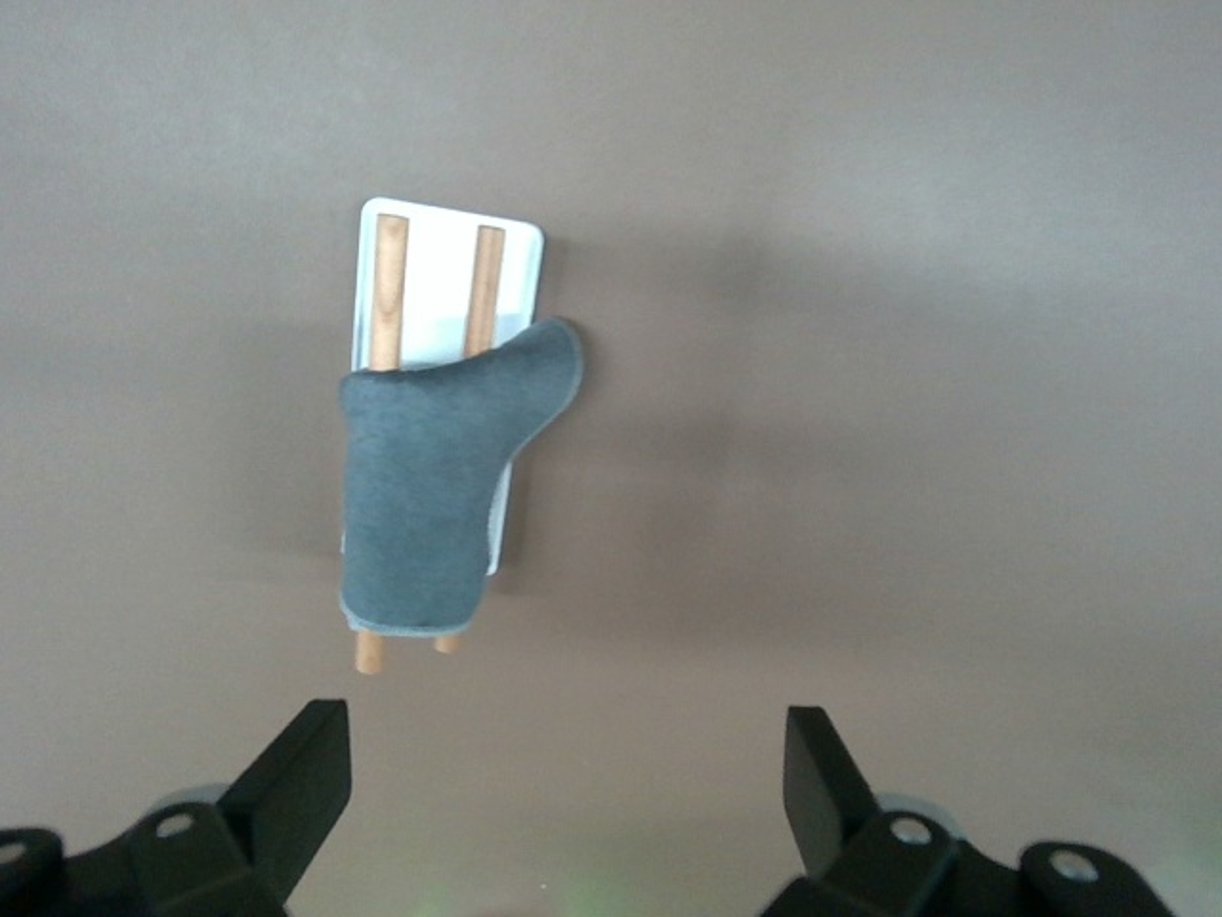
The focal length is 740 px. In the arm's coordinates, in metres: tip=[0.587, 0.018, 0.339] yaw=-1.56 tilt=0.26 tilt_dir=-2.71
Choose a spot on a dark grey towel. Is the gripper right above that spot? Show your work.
Dark grey towel: at (430, 497)
Spot straight below the gripper: (545, 425)
Error right in the image ≈ -0.060 m
Error up in the image ≈ -0.021 m
Image right, in the arm's axes = (cos(yaw), sin(yaw)) = (cos(-1.56), sin(-1.56)) = (0.011, -1.000)
Image up, in the arm's axes = (-sin(yaw), cos(yaw)) = (1.000, 0.011)
Move = error right × image right + error up × image up = -0.060 × (0.011, -1.000) + (-0.021) × (1.000, 0.011) = (-0.022, 0.060) m
New position = tip + move = (0.587, 0.018) + (-0.022, 0.060) = (0.565, 0.078) m
Length of the move = √((-0.022)² + 0.060²) = 0.064 m
Lined up (within 0.02 m)? 0.064 ≥ 0.02, so no
